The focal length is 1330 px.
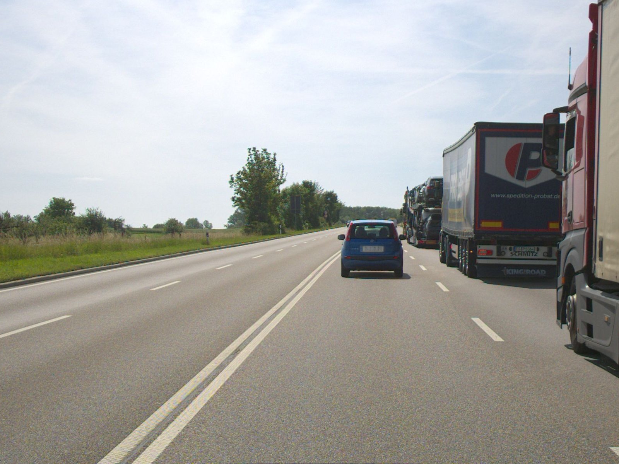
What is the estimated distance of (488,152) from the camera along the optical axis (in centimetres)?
3210

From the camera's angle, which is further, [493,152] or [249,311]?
[493,152]

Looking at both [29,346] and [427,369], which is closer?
[427,369]

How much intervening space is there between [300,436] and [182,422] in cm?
100

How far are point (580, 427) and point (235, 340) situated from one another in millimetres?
7456

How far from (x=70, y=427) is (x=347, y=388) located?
319 centimetres

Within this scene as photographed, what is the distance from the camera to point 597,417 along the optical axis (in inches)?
408

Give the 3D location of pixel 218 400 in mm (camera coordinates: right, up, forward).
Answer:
(-765, -1417, 11200)

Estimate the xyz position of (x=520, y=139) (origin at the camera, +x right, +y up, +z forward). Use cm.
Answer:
(516, 226, 3247)

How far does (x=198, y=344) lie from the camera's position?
1639 centimetres

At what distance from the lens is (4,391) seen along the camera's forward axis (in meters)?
11.9

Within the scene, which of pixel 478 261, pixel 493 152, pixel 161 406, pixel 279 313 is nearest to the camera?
pixel 161 406

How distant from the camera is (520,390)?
12.1m

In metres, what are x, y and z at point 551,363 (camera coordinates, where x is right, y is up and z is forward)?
(2.65, -1.43, 14.49)

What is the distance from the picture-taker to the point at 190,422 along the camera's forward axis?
10.1 m

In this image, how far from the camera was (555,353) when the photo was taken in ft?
51.1

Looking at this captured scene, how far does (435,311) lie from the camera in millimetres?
22340

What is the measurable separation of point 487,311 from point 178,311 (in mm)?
5203

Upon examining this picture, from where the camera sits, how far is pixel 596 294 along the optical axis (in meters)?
14.3

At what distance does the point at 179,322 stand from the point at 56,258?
839 inches

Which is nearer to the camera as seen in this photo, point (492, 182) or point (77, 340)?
point (77, 340)

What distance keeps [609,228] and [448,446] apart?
18.9 feet

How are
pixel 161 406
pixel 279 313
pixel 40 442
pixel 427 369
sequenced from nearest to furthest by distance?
pixel 40 442 → pixel 161 406 → pixel 427 369 → pixel 279 313
